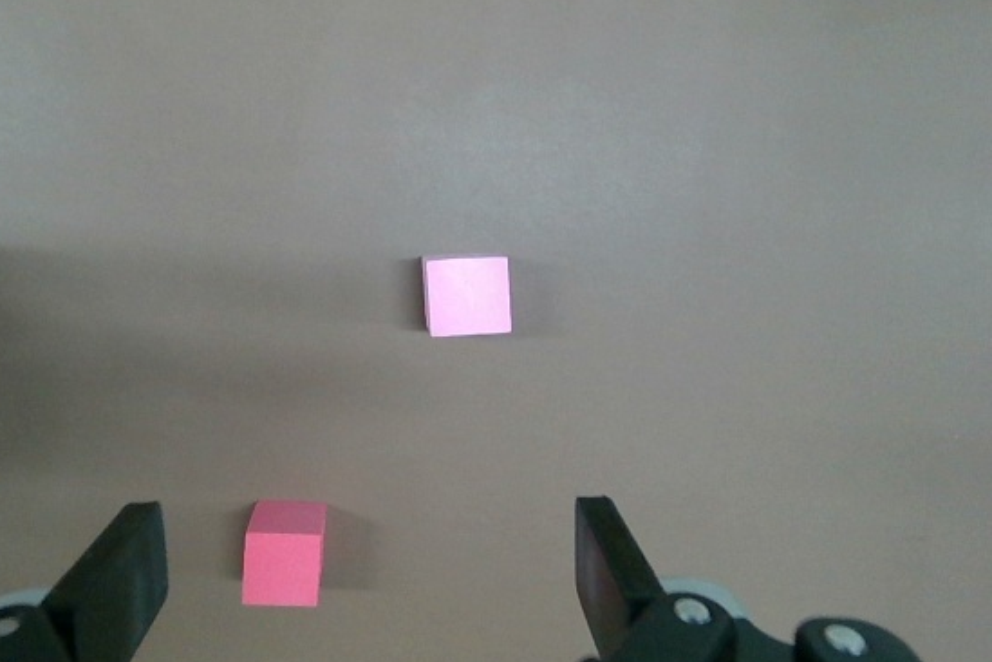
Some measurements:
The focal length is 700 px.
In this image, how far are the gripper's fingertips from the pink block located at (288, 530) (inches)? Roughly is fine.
17 in.

